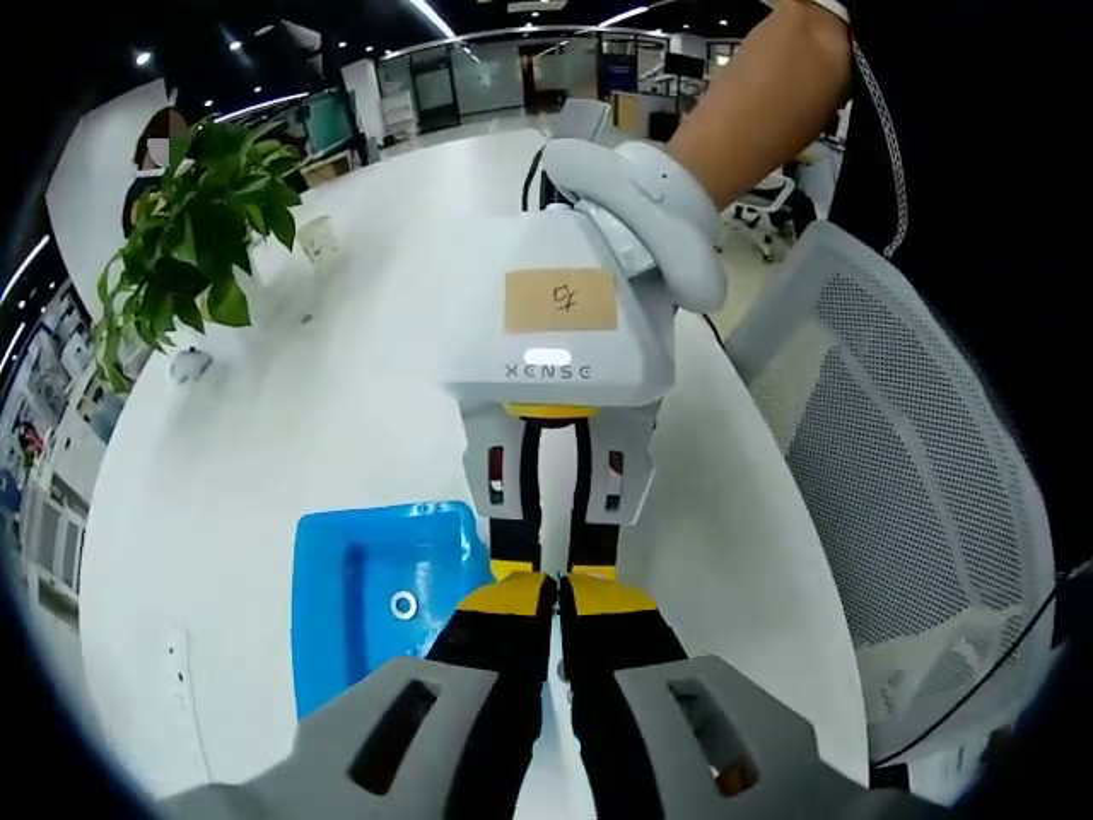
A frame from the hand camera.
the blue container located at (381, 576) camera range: 21 cm
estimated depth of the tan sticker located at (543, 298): 8 cm
